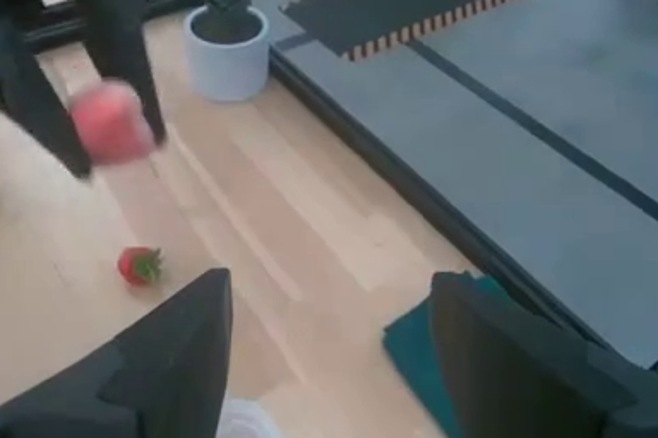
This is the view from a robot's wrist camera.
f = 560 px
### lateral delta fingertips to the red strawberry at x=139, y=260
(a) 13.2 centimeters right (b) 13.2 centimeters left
(b) 13.2 centimeters left

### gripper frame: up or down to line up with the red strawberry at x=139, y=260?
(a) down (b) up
(a) down

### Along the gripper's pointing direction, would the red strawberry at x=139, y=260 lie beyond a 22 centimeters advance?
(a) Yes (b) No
(a) Yes

